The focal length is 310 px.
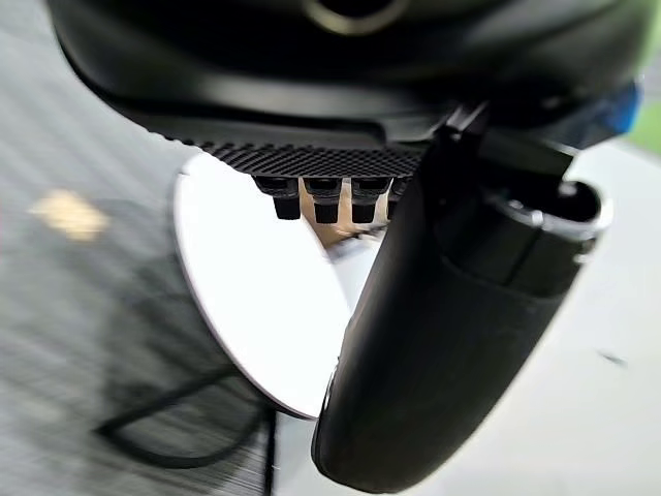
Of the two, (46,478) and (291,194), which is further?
(46,478)

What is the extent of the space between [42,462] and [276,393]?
42.1cm

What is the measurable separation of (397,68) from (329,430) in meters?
0.082

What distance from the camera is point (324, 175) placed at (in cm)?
9.0

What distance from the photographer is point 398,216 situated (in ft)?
0.199

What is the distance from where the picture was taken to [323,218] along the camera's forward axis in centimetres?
18.1

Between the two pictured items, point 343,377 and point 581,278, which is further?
point 581,278

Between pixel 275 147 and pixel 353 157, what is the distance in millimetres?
19

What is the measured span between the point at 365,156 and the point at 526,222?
0.040m

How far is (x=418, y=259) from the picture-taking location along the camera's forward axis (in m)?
0.055

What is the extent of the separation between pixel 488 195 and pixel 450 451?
0.061 meters

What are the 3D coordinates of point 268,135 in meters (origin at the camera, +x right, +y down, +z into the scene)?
(-0.015, -0.024, 0.060)

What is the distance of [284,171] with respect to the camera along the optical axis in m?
0.086

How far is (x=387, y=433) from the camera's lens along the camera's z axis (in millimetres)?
72

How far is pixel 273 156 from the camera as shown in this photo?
2.85 inches

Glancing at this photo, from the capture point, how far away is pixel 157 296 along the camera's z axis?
0.919m

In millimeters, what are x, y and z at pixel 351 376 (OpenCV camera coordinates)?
(1, 26, 72)

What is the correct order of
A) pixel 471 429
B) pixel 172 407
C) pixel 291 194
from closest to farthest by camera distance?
1. pixel 471 429
2. pixel 291 194
3. pixel 172 407

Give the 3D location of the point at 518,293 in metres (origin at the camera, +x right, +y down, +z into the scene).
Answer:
(0.028, 0.005, 0.051)

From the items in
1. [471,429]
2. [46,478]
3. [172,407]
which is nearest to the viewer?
[471,429]

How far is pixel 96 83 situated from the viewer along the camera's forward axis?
0.049 metres

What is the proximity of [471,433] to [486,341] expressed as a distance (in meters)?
0.030

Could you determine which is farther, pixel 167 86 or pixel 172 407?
pixel 172 407
